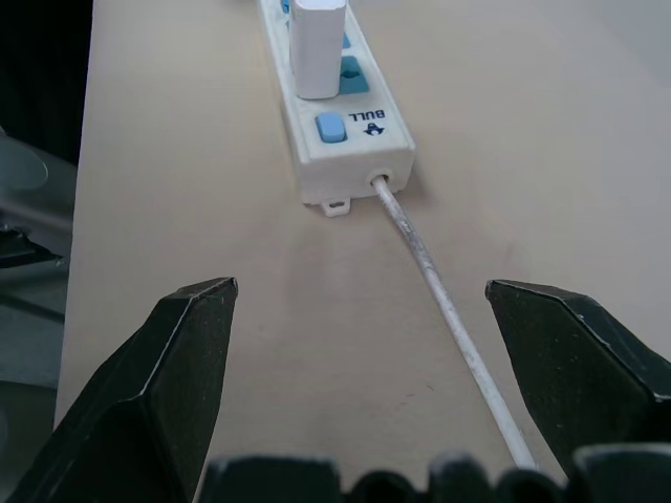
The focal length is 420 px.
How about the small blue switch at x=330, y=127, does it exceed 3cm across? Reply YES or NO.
NO
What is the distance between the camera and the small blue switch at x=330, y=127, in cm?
19.5cm
